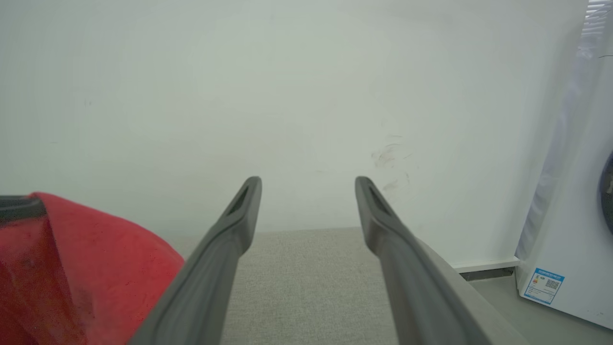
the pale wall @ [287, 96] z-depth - 22.2 inches
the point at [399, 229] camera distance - 3.0 inches
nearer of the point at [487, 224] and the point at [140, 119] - the point at [140, 119]
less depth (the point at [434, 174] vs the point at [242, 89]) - the point at [242, 89]
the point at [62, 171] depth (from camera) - 21.7 inches
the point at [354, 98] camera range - 23.0 inches
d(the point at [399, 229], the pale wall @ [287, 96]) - 21.0 inches
